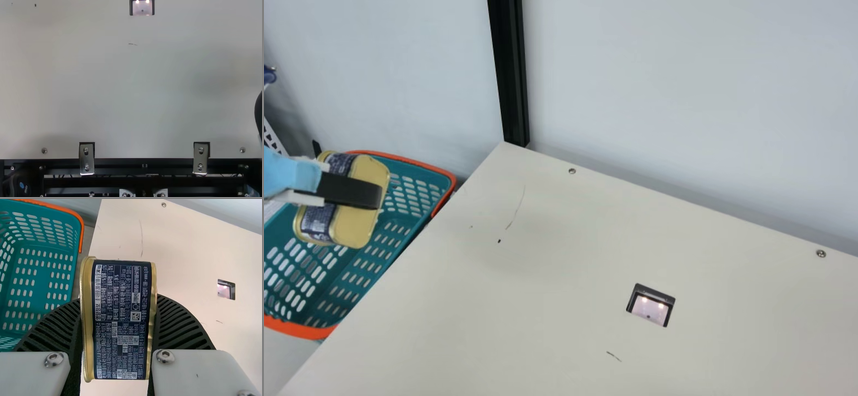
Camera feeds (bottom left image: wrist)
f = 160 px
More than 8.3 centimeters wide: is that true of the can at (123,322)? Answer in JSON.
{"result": false}

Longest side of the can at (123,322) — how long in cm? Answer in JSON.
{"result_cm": 8.2}

